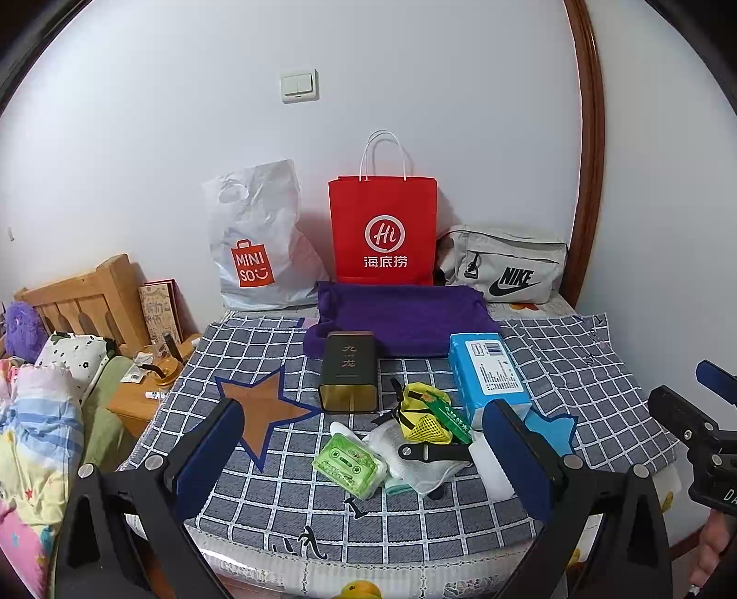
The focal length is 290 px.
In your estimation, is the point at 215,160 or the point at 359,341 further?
the point at 215,160

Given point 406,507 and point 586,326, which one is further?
point 586,326

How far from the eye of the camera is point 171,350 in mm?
681

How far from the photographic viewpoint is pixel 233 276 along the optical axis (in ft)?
1.881

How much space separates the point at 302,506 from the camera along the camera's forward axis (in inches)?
10.14

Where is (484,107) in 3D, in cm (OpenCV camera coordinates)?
(29.2, -49.2, 55.9)

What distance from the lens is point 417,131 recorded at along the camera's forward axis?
599mm

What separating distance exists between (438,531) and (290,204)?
1.870 ft

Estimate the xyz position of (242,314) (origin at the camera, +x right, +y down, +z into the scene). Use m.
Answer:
(-0.290, 0.032, 0.612)

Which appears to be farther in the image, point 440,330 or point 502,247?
point 502,247

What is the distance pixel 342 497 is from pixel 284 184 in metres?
0.516

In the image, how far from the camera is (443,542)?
21.5 cm

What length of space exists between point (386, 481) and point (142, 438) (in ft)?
1.230

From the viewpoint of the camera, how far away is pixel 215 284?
0.785m

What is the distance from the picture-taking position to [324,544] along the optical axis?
0.215 m

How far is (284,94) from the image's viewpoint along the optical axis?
53.8cm

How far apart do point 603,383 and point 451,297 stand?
0.390m
